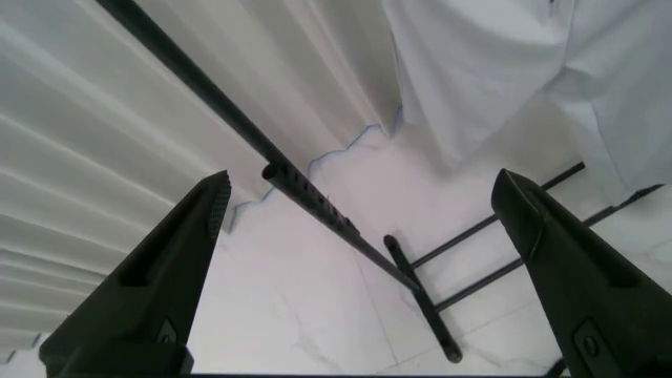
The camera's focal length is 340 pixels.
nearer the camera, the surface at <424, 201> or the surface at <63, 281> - The surface at <424, 201>
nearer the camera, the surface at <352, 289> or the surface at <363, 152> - The surface at <352, 289>
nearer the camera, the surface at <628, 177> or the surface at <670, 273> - The surface at <628, 177>
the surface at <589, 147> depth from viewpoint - 61.2 cm
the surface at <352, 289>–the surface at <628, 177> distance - 77.8 cm
